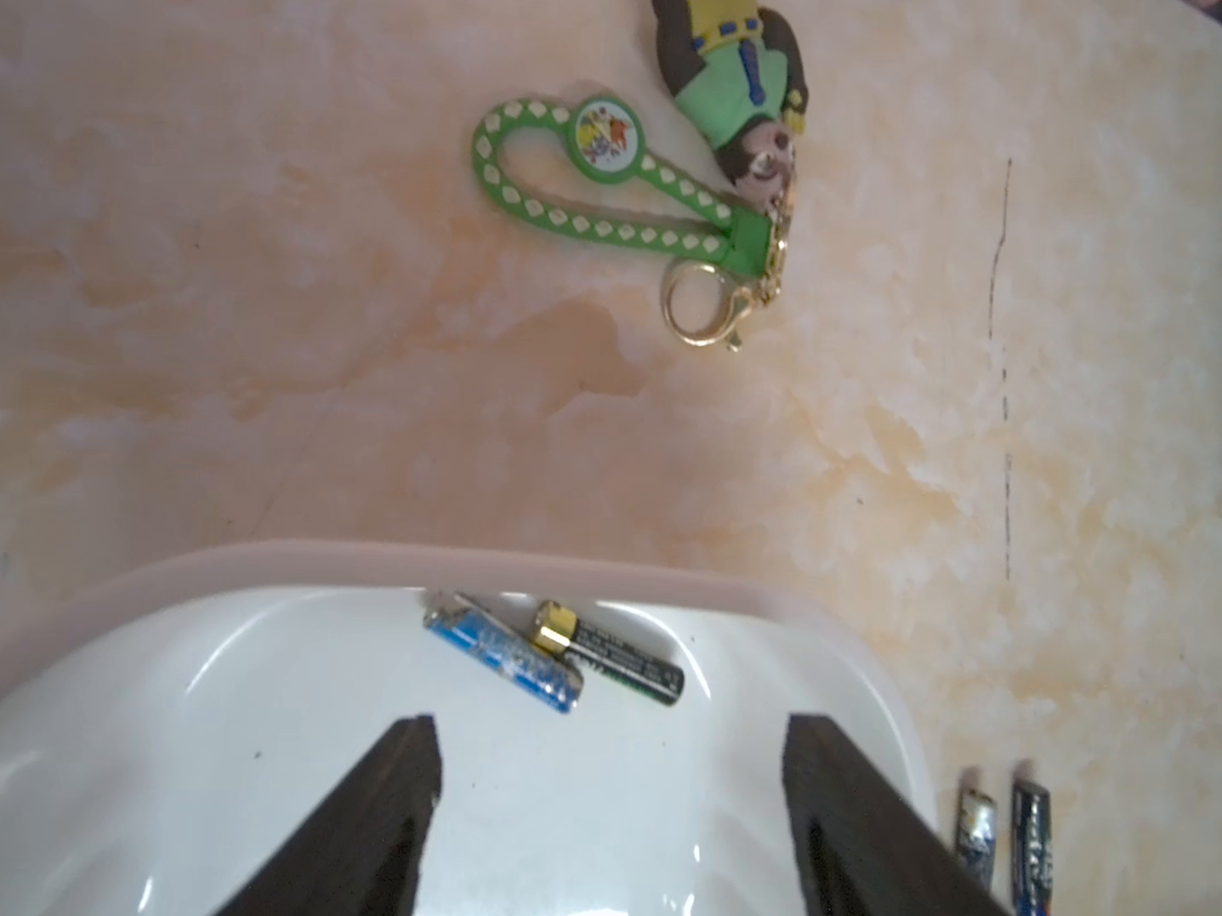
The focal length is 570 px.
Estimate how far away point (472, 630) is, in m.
0.137
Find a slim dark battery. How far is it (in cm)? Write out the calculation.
Position in the image: (563, 636)
Opposite edges: (535, 619), (681, 692)
Apparent size = sqrt((681 - 535)^2 + (692 - 619)^2) = 163 px
True size ≈ 4.5 cm
Distance from the camera = focal length * true size / apparent size = 570 * 4.5 / 163 = 15.7 cm
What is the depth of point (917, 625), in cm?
19.5
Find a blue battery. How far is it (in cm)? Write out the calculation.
Position in the image: (456, 618)
Opposite edges: (435, 606), (578, 697)
Apparent size = sqrt((578 - 435)^2 + (697 - 606)^2) = 169 px
True size ≈ 4.2 cm
Distance from the camera = focal length * true size / apparent size = 570 * 4.2 / 169 = 14.2 cm
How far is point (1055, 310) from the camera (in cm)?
22.2
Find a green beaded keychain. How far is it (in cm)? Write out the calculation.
Position in the image: (733, 247)
Opposite edges: (475, 131), (780, 285)
Apparent size = sqrt((780 - 475)^2 + (285 - 131)^2) = 342 px
True size ≈ 9.4 cm
Distance from the camera = focal length * true size / apparent size = 570 * 9.4 / 342 = 15.7 cm
